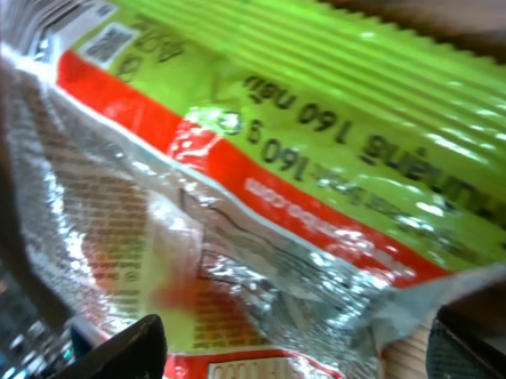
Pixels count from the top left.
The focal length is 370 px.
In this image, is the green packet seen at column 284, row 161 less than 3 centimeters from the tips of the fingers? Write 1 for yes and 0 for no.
0
